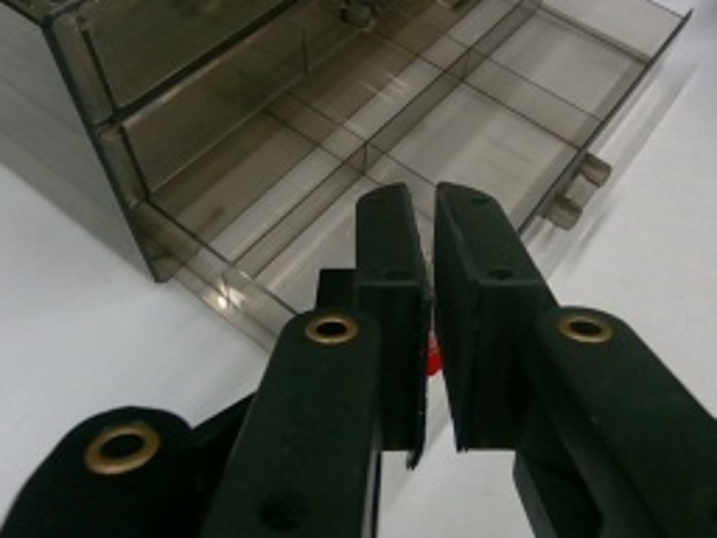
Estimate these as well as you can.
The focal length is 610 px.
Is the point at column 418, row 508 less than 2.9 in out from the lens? no
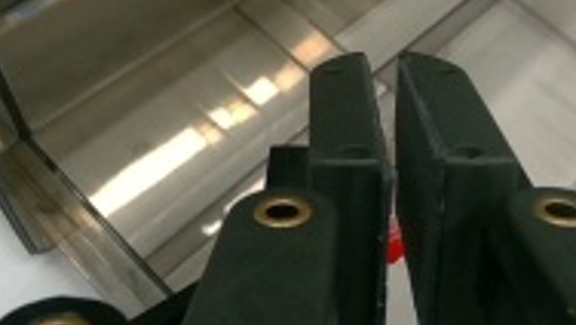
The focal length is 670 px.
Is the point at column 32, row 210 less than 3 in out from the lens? no
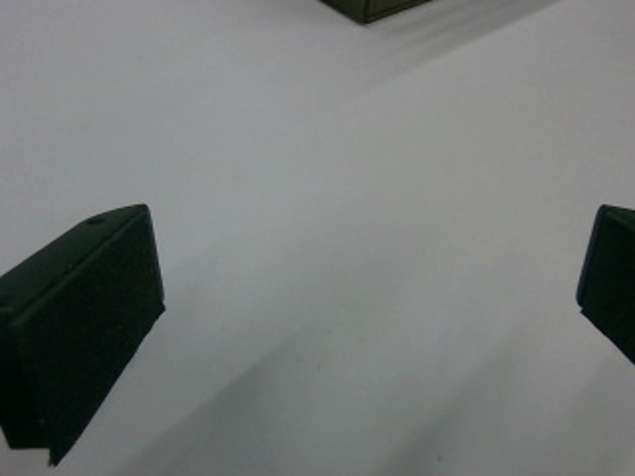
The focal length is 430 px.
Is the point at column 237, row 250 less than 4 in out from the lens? no
